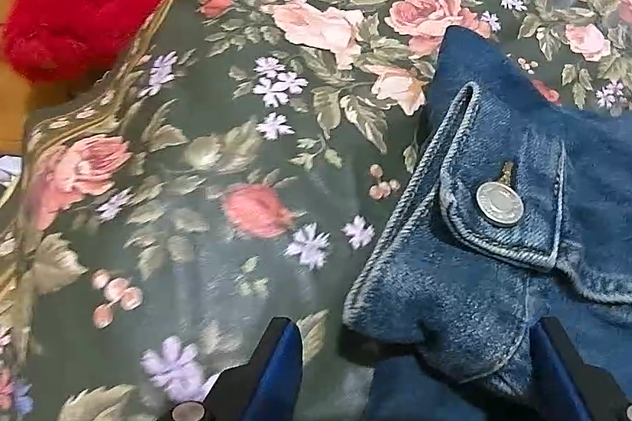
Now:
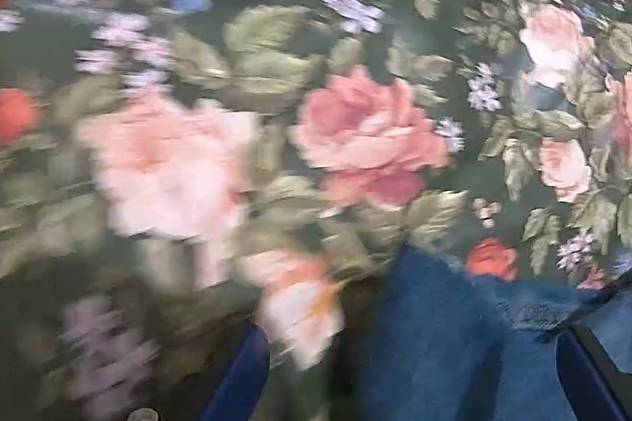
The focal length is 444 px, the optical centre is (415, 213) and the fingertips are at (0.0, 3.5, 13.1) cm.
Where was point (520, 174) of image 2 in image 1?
[551, 46]
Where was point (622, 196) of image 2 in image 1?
out of view
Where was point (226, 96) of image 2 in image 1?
[341, 6]
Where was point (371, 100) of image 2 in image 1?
[432, 5]
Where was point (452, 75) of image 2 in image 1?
out of view
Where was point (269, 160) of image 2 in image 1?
[374, 31]
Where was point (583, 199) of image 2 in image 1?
[607, 59]
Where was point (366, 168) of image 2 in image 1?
[435, 36]
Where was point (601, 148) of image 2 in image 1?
[615, 28]
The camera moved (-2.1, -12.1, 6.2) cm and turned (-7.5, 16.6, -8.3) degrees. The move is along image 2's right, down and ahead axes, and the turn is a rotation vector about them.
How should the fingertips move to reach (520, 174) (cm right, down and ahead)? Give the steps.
Match in image 1: (551, 46)
Lens distortion: too large to triangulate
Estimated depth ≈ 21.2 cm
Right of the camera = (x - centre x) * depth / focal length = (520 - 415) * 21.2 / 444 = 5.0 cm
Down from the camera = (y - centre y) * depth / focal length = (174 - 213) * 21.2 / 444 = -1.9 cm
Offset = (right, down, depth) - fingertips = (5.0, -1.9, 21.2) - (0.0, 3.5, 13.1) = (5.0, -5.4, 8.1) cm
Between the fingers? no
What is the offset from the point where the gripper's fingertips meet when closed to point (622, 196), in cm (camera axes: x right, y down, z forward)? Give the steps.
Match in image 1: out of view, so can't triangulate
Estimated depth ≈ 23.6 cm
Right of the camera ≈ 12.0 cm
Down from the camera ≈ -1.0 cm
Offset = (right, down, depth) - fingertips = (12.0, -1.0, 23.6) - (0.0, 3.5, 13.1) = (12.0, -4.5, 10.5) cm
Between the fingers? no
